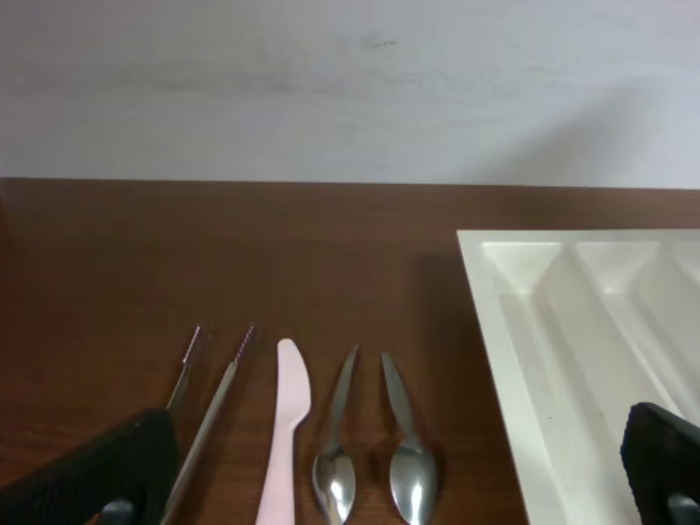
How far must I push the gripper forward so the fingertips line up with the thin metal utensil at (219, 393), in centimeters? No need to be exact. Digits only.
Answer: 18
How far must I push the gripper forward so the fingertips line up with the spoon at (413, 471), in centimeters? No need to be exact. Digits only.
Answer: 11
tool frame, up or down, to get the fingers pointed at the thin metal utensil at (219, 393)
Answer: down
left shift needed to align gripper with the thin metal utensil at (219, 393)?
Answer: Yep.
